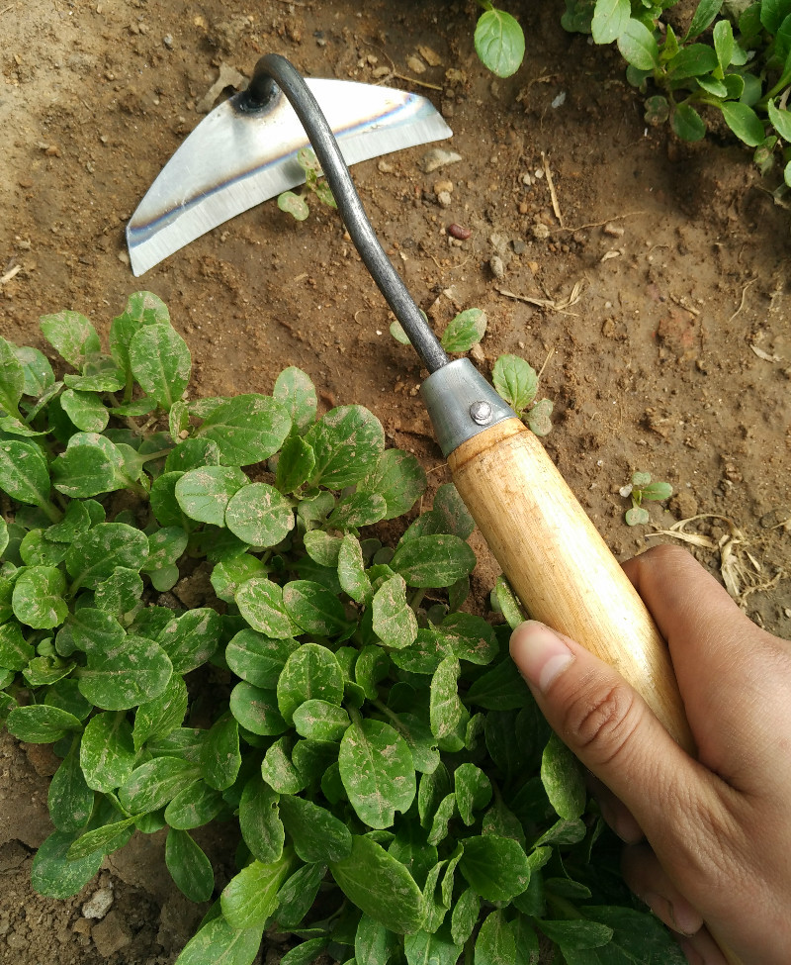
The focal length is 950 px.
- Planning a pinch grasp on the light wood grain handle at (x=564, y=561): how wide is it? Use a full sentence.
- Side to side, the width of the light wood grain handle at (x=564, y=561) is about 0.03 m.
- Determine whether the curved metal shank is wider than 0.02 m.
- no
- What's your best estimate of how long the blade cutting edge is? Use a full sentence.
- Taking its longest dimension, the blade cutting edge measures about 0.15 m.
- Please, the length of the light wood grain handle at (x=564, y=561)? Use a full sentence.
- The true length of the light wood grain handle at (x=564, y=561), not its pixel size, is 0.13 m.
